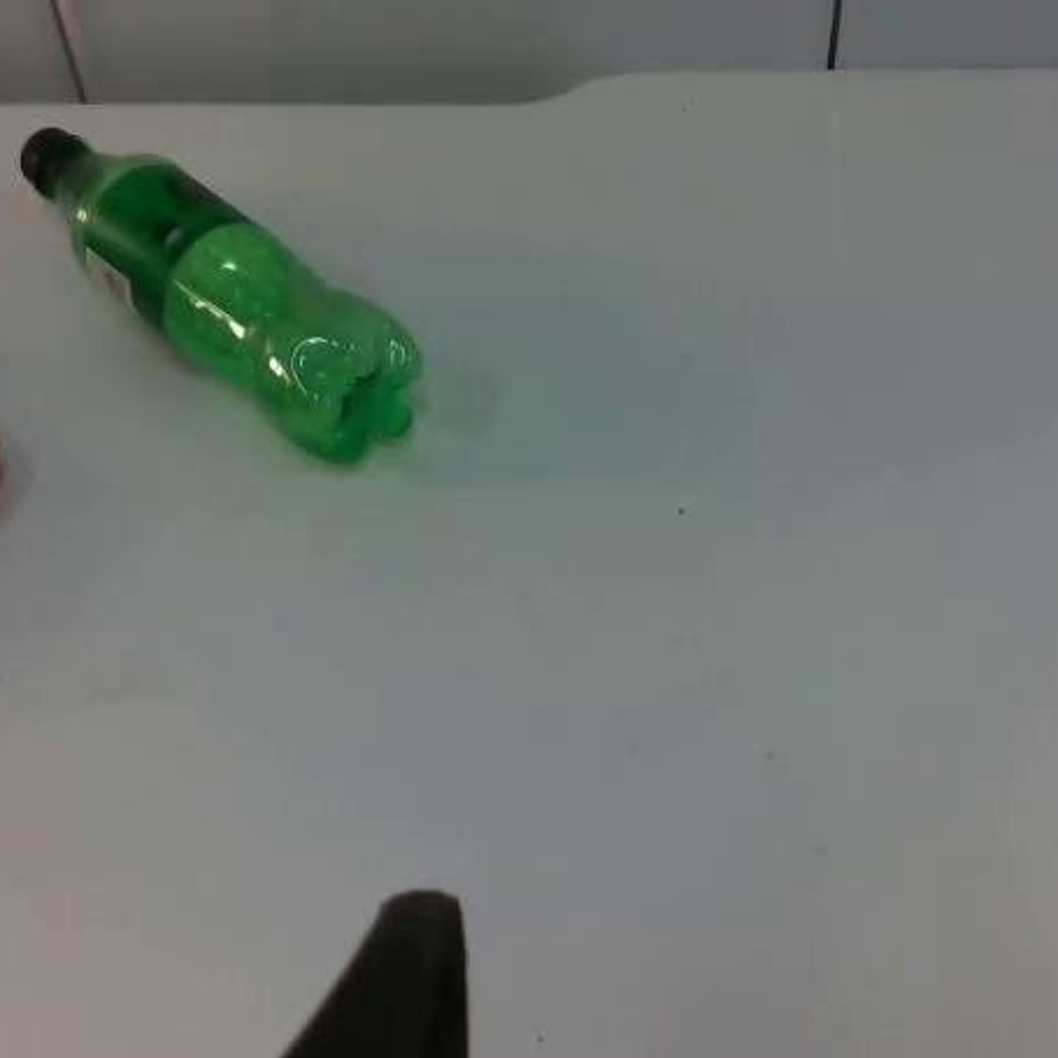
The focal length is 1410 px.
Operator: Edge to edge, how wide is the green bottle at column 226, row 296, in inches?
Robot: About 2.3 inches, judging by the image.
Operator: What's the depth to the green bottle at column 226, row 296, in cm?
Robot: Close to 54.4 centimeters.
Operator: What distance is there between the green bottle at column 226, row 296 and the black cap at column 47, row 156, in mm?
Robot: They're about 156 millimeters apart.
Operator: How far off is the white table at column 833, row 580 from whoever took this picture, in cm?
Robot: The camera is 50.8 centimeters from the white table at column 833, row 580.
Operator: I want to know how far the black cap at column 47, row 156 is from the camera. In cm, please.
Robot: Looks like 63.5 centimeters.
